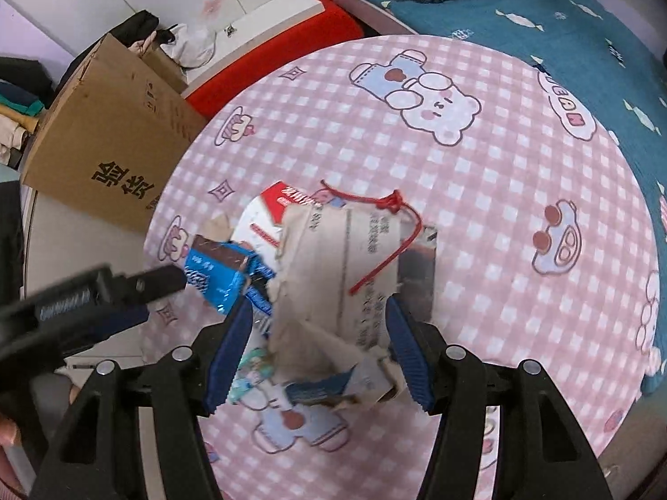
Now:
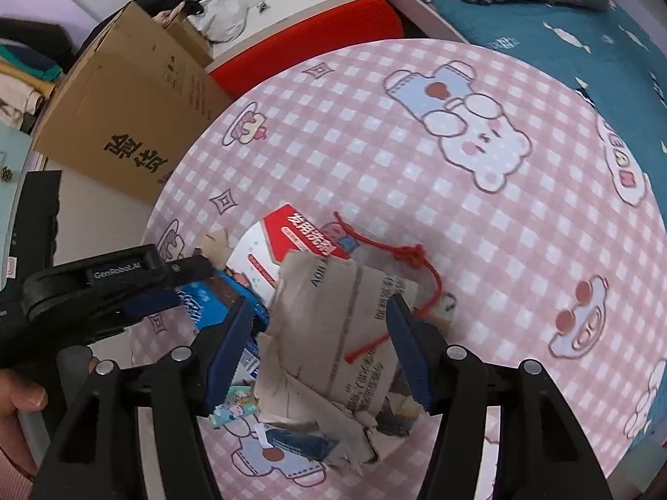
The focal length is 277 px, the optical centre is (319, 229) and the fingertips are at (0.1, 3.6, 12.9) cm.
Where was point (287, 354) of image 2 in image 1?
[296, 301]
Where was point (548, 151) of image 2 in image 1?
[495, 107]
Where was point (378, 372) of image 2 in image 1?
[381, 301]
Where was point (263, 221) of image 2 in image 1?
[260, 196]
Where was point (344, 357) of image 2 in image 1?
[348, 292]
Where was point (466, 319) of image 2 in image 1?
[450, 249]
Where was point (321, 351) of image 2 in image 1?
[326, 291]
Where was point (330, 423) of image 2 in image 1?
[345, 359]
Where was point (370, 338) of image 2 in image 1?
[368, 270]
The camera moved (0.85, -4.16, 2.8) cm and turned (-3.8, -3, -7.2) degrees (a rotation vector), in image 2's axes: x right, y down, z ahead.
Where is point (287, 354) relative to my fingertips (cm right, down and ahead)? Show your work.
Same point in image 1: (296, 301)
Lens distortion: too large to triangulate
Estimated depth ≈ 14.8 cm
Right of the camera ≈ -1.8 cm
Down from the camera ≈ 7.3 cm
From the fingertips = (right, down, depth) − fingertips = (-1.8, 7.3, 14.8) − (0.1, 3.6, 12.9) = (-1.9, 3.7, 1.9) cm
Would the fingertips close on that exact spot? no
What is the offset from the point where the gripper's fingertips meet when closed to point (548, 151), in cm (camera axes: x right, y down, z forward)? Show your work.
Same point in image 1: (495, 107)
Lens distortion: too large to triangulate
Estimated depth ≈ 15.1 cm
Right of the camera ≈ 17.5 cm
Down from the camera ≈ -6.0 cm
From the fingertips = (right, down, depth) − fingertips = (17.5, -6.0, 15.1) − (0.1, 3.6, 12.9) = (17.4, -9.6, 2.2) cm
Would the fingertips close on that exact spot? no
